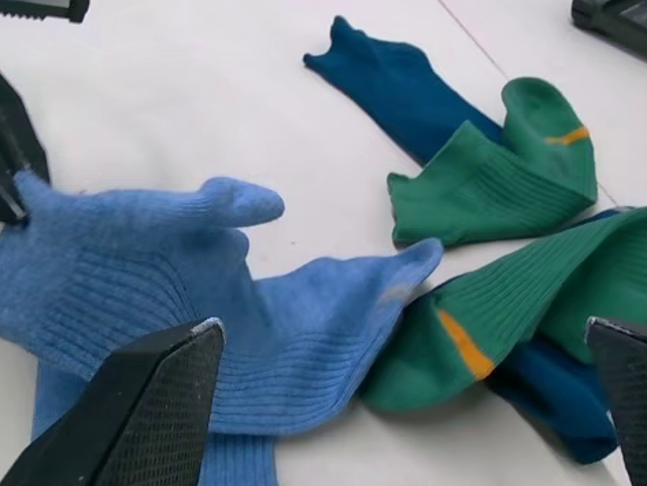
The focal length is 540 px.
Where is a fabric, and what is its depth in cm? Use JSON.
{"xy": [104, 269], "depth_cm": 14.6}
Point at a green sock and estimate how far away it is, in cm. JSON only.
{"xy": [643, 265], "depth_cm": 23.9}
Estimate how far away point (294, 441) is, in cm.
19.2
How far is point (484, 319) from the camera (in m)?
0.202
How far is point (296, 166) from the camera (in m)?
0.300
